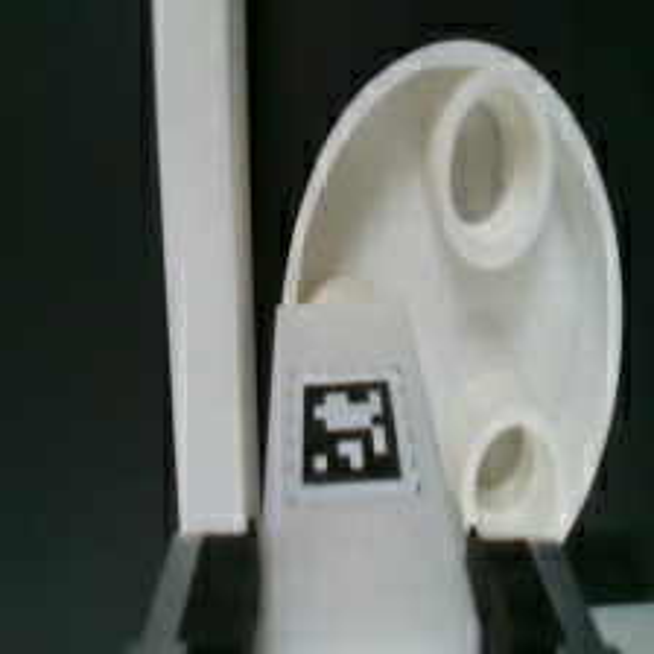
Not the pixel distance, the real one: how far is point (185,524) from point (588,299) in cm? 14.0
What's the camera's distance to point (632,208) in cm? 16.2
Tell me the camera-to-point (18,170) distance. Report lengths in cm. 16.0
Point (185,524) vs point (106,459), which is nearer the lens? point (185,524)
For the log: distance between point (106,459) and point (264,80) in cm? 9.9
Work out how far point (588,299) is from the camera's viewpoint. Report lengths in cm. 15.9
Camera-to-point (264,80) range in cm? 15.6
